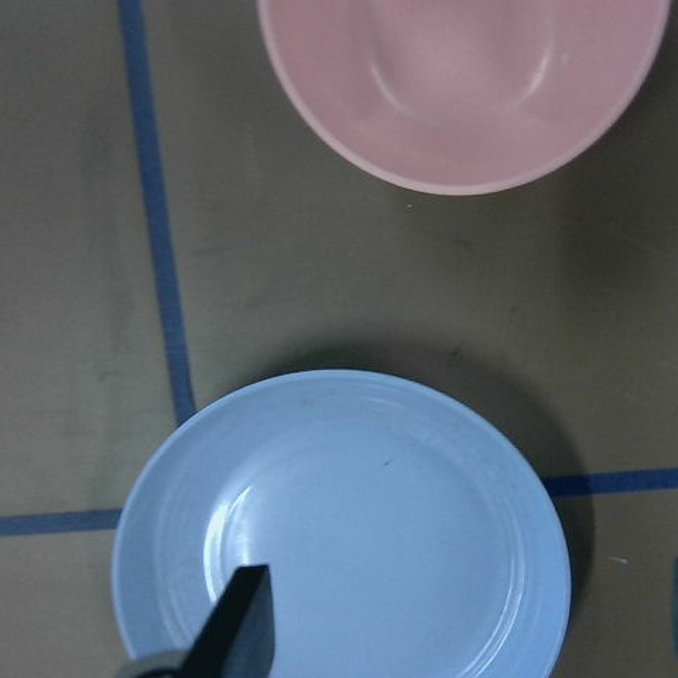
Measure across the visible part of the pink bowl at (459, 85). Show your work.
True size ~ 12.1 cm
Edge pixels: (288, 97), (633, 97)
Size in the image = 633 - 288 = 345 px
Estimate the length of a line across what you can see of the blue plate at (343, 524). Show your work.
True size ~ 19.1 cm
Edge pixels: (119, 524), (561, 524)
Size in the image = 561 - 119 = 442 px
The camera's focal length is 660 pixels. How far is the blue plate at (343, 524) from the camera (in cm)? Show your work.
Distance = focal length * true size / size in the image = 660 * 19.1 / 442 = 28.5 cm
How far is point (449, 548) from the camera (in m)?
0.30
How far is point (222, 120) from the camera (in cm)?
28.0
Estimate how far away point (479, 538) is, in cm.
30.3
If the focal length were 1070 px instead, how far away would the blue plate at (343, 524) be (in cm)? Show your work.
Distance = focal length * true size / size in the image = 1070 * 19.1 / 442 = 46.2 cm
